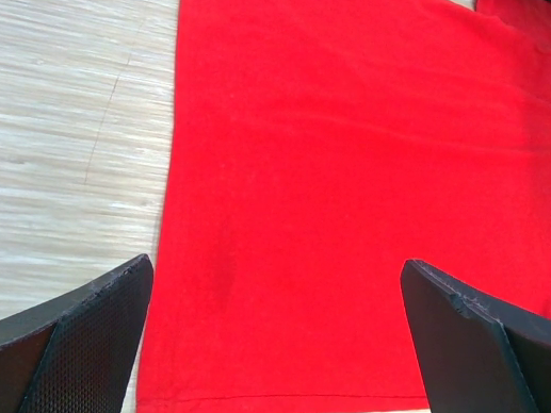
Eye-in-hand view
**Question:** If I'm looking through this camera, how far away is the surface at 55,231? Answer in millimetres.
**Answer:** roughly 339 mm

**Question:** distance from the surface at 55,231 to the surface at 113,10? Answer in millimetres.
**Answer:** roughly 209 mm

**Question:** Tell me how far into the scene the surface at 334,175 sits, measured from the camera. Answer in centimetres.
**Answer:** roughly 41.2 cm

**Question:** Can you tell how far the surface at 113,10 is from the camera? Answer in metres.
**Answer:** roughly 0.389 m

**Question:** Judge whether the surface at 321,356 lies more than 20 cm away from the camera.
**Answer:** yes

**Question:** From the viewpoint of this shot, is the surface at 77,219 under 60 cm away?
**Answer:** yes

